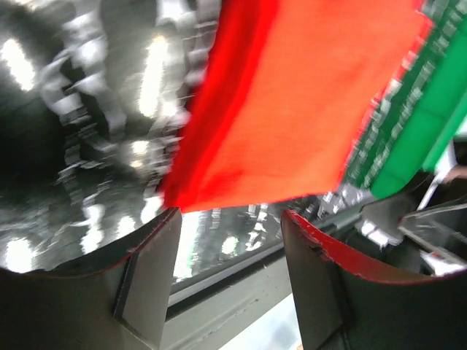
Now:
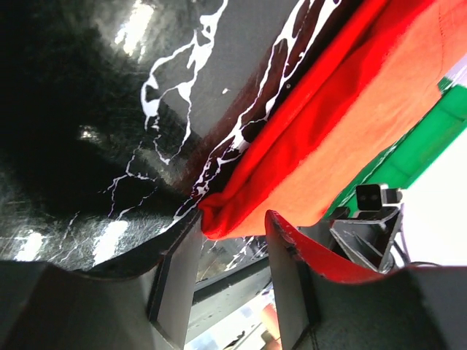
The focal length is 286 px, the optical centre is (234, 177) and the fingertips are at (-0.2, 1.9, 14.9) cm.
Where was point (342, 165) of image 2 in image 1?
[323, 119]
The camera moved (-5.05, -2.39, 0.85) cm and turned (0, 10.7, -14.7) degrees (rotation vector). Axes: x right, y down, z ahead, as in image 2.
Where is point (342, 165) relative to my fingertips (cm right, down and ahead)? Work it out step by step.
In image 1: (323, 119)
Lens distortion: small
Corrected for the turn = (323, 119) rotated by (0, -10.7, 14.7) degrees = (279, 138)
Disparity in x = 279 - 342 = -63 px
Pixels from centre = 279 - 234 = 45 px
Depth = (focal length * move right - pixels from centre * move ahead) / disparity = (286 * (-5.05) - 45 * 0.85) / (-63) = (-1444.3 - 38.25) / (-63) = -1482.55 / (-63) = 23.5 cm
Right of the camera = (x - centre x) * depth / focal length = (342 - 234) * 23.5 / 286 = 8.9 cm
Down from the camera = (y - centre y) * depth / focal length = (165 - 177) * 23.5 / 286 = -1.0 cm
Offset = (right, down, depth) - fingertips = (8.9, -1.0, 23.5) - (-0.2, 1.9, 14.9) = (9.1, -2.9, 8.6) cm
Would the fingertips close on that exact spot? no
